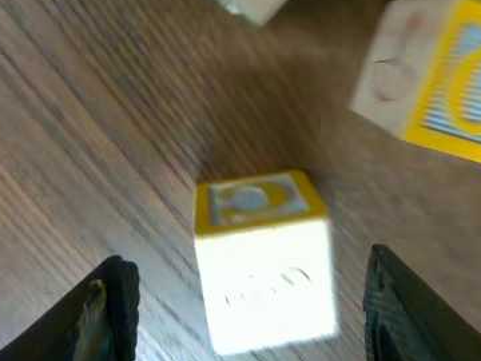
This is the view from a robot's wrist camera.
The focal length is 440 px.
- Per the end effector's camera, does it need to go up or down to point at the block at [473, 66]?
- up
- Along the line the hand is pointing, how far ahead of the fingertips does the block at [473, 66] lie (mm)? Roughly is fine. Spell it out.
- twelve millimetres
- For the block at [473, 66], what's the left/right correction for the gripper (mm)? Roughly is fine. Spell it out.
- right by forty-eight millimetres
